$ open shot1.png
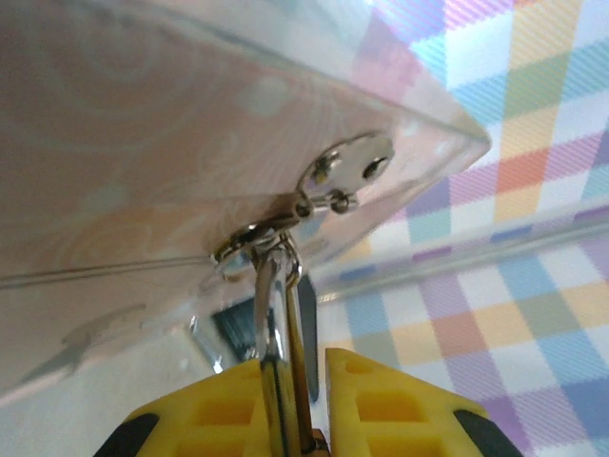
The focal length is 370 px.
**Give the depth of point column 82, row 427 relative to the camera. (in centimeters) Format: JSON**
{"answer_cm": 19.5}

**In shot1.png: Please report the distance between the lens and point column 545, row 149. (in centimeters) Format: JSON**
{"answer_cm": 66.1}

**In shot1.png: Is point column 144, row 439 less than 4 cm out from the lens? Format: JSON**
{"answer": false}

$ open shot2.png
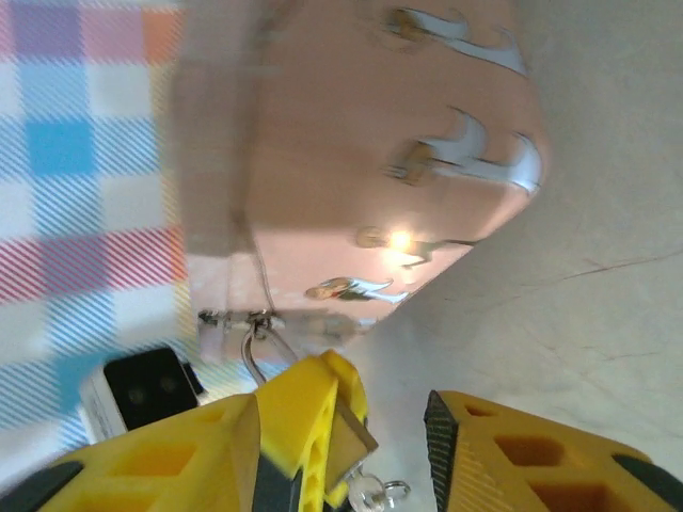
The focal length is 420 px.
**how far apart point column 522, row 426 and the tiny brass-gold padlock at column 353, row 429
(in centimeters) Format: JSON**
{"answer_cm": 9.5}

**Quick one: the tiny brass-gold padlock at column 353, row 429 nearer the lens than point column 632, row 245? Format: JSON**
{"answer": false}

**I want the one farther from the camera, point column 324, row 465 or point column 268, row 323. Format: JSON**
{"answer": "point column 268, row 323"}

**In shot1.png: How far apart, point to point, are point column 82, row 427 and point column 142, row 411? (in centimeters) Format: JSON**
{"answer_cm": 17.3}

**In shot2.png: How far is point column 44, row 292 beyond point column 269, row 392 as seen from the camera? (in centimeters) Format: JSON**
{"answer_cm": 45.2}

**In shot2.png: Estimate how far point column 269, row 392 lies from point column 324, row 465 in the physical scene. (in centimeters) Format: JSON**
{"answer_cm": 3.5}

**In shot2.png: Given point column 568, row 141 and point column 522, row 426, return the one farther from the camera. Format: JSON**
{"answer": "point column 568, row 141"}

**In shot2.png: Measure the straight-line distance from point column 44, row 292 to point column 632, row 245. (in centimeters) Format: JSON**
{"answer_cm": 70.6}

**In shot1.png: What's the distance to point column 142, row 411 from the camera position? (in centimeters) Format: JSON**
{"answer_cm": 6.4}

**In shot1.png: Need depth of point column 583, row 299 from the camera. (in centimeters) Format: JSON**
{"answer_cm": 74.2}

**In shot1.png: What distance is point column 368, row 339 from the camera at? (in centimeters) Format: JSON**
{"answer_cm": 82.8}

